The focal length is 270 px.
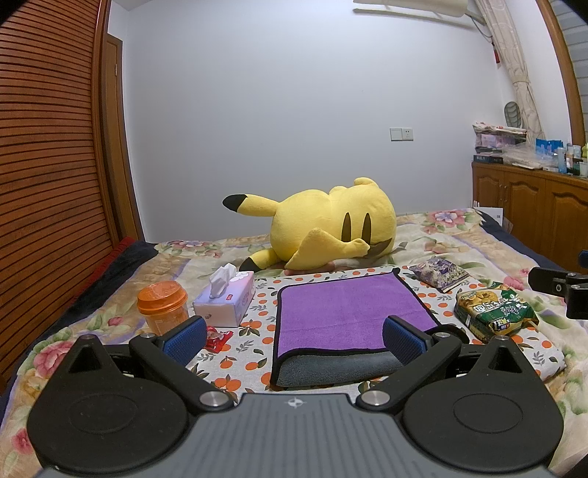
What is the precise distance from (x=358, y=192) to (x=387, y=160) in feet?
3.786

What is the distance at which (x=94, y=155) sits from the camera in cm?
75.7

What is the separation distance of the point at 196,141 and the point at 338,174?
1029mm

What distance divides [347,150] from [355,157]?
71 mm

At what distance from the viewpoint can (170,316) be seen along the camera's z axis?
0.368 metres

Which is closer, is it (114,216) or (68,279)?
(68,279)

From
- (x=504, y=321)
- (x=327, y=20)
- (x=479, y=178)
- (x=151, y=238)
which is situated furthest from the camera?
(x=151, y=238)

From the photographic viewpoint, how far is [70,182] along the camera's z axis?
24.87 inches

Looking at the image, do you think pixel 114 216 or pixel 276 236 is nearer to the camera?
pixel 276 236

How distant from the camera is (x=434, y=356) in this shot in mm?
78

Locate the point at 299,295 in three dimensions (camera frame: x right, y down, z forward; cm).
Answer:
(0.7, 9.3, 62.2)

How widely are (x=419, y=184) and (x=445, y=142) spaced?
39.4 cm

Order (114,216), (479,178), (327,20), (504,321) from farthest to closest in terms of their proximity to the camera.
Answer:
(479,178) → (327,20) → (114,216) → (504,321)

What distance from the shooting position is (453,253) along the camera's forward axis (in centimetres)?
77.0

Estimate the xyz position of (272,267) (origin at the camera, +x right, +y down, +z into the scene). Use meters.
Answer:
(-0.075, 0.041, 0.870)

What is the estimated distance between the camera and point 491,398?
0.162 ft

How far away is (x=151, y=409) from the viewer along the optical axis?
5.0 centimetres

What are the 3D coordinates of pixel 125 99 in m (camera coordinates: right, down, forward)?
(-1.349, -1.220, 1.584)

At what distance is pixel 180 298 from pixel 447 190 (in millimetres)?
2030

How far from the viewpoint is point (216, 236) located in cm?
196.3

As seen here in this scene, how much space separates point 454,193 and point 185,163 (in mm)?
2029

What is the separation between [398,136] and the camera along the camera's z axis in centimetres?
170.8

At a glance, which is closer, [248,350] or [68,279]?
[248,350]
